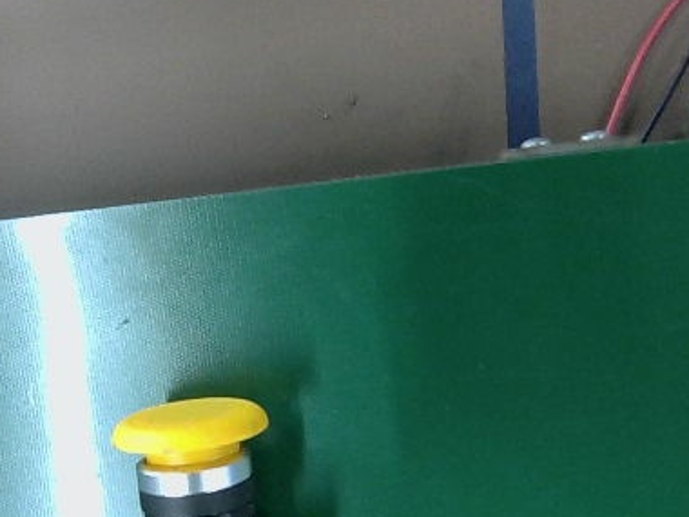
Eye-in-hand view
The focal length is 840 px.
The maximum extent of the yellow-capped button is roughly 37 mm.
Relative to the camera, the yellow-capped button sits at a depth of 206 mm.
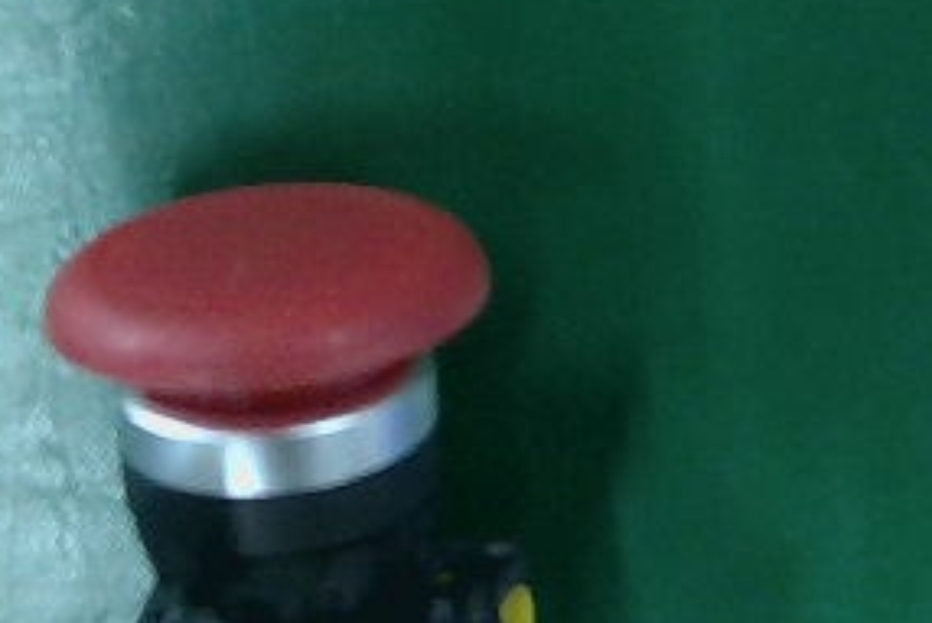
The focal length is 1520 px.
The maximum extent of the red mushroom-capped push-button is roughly 40 mm.
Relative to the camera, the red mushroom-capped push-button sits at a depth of 131 mm.
